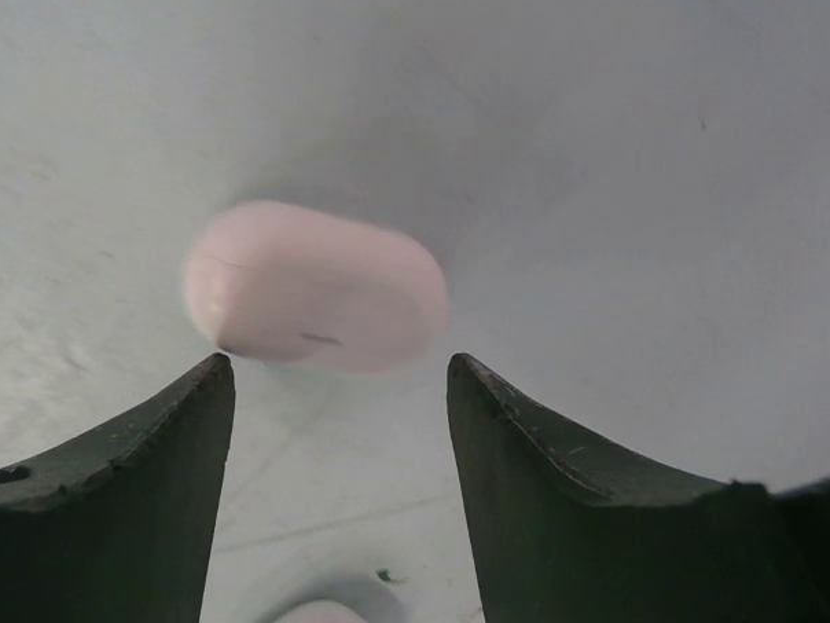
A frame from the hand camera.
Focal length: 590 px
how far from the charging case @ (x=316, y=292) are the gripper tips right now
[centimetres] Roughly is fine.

2

